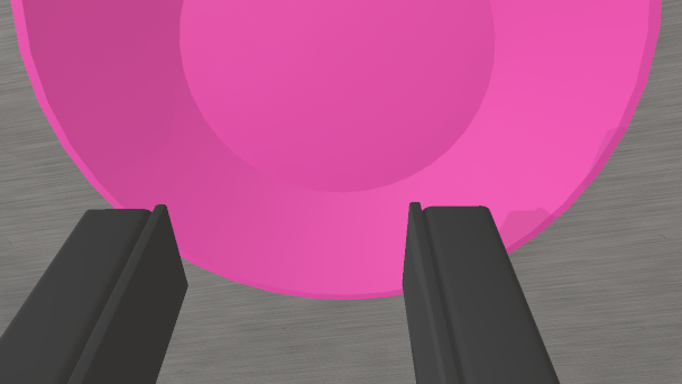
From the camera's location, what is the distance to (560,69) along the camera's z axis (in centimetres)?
14.9

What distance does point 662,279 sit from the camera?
218 mm

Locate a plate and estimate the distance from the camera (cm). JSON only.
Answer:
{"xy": [335, 116], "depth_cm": 17.1}

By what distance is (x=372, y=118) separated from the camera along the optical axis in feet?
0.561

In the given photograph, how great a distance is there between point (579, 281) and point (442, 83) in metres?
0.121

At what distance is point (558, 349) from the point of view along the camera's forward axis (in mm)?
250

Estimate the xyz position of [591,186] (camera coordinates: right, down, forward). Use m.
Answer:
(0.098, -0.002, 0.190)

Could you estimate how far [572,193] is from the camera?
0.162 metres

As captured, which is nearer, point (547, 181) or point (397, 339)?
point (547, 181)

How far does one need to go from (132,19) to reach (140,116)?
31 millimetres

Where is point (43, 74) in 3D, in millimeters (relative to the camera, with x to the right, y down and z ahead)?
(-87, -34, 145)

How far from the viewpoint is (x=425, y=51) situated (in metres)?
0.156

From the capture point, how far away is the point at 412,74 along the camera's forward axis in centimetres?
16.1

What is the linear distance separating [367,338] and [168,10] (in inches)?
6.91

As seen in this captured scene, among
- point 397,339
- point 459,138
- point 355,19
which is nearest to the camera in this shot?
point 355,19

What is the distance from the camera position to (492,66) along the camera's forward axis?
15.9 centimetres

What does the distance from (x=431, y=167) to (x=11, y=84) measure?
151mm

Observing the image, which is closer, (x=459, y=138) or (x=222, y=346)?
(x=459, y=138)
